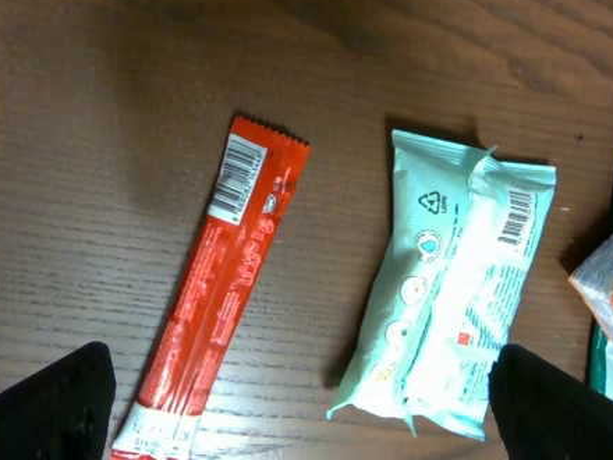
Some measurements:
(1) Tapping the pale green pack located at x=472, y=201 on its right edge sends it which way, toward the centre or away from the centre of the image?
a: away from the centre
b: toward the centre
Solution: b: toward the centre
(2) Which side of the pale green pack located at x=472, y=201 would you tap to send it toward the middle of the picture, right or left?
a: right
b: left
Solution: a: right
